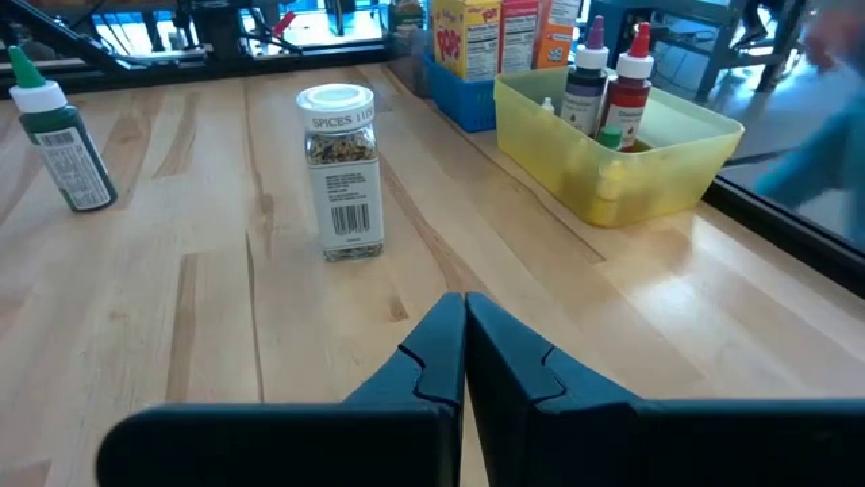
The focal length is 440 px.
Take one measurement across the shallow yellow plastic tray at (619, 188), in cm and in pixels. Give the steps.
Actual size ~ 18.3 cm
Opposite edges: (497, 127), (712, 176)
Size in the image = sqrt((712 - 497)**2 + (176 - 127)**2) = 221 px
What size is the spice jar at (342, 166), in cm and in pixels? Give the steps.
Actual size ~ 11.1 cm
Opposite edges: (333, 83), (353, 257)
Size in the image = sqrt((353 - 333)**2 + (257 - 83)**2) = 175 px
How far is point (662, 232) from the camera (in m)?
0.33
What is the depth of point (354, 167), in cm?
26.3
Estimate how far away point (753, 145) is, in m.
2.27
